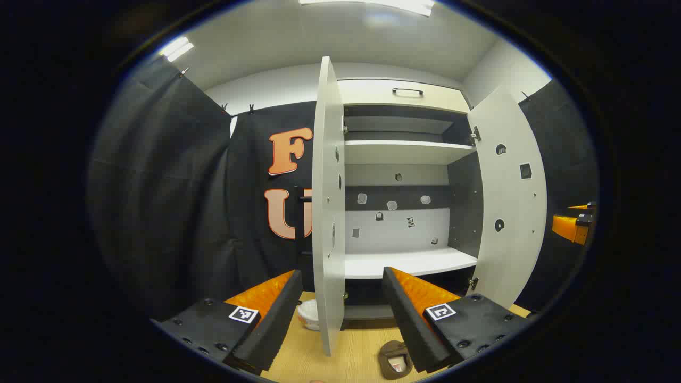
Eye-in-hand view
The distance between the lens and the surface at (413, 308) is 0.075 meters.
The surface at (400, 150) sits 0.585 meters from the camera.
For the surface at (325, 146) versus the surface at (405, 282), closer to the camera is the surface at (405, 282).
Between the surface at (246, 98) and the surface at (447, 205), the one more in the foreground is the surface at (447, 205).
The Euclidean distance from the surface at (327, 305) to the surface at (413, 308) measures 0.204 meters.
The range from the camera to the surface at (327, 305) is 0.221 meters.
The vector from the surface at (325, 146) to the surface at (400, 150) has a length of 0.436 meters.
